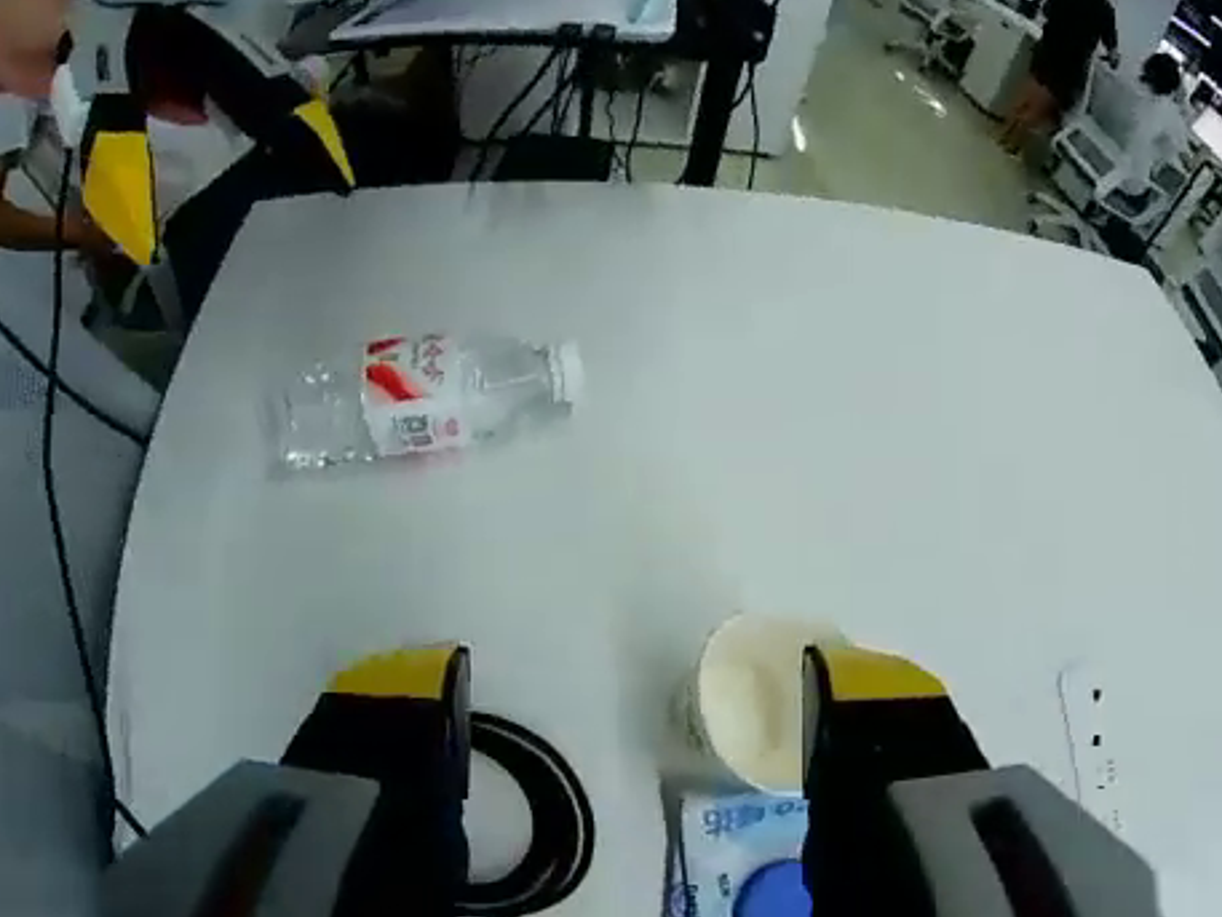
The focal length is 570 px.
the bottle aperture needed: 2.3 in
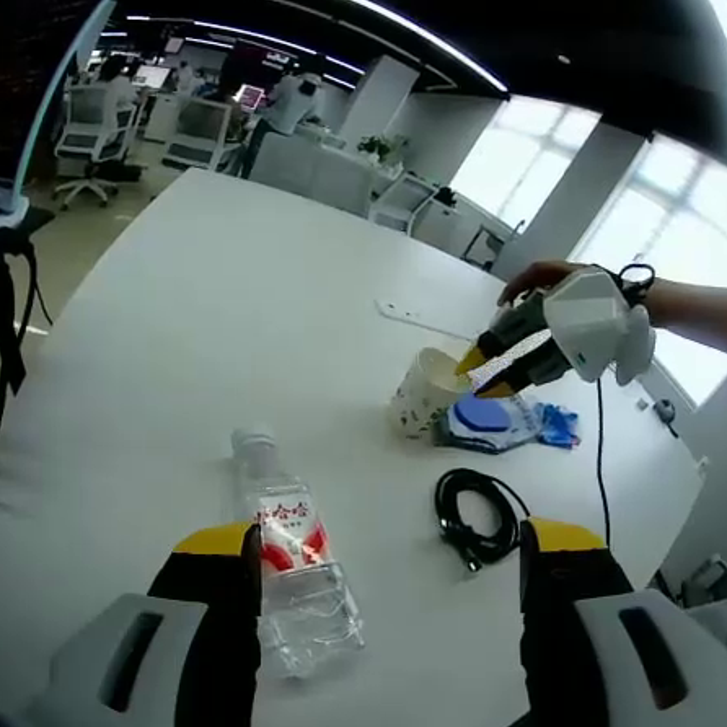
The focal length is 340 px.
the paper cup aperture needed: 2.1 in
